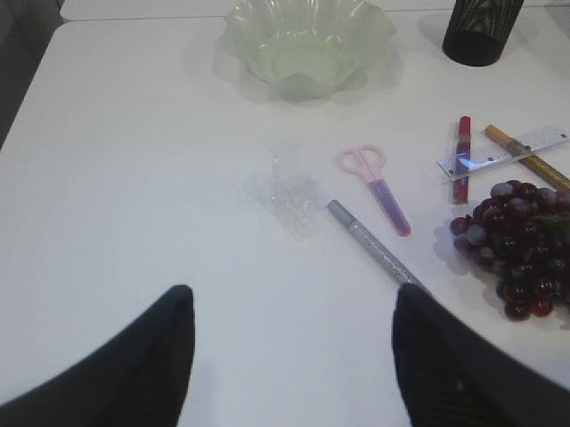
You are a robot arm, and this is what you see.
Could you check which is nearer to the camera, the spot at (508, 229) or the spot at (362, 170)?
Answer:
The spot at (508, 229).
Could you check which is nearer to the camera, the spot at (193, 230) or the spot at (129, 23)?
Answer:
The spot at (193, 230).
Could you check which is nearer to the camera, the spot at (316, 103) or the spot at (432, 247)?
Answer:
The spot at (432, 247).
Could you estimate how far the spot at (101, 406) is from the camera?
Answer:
Looks like 66 millimeters.
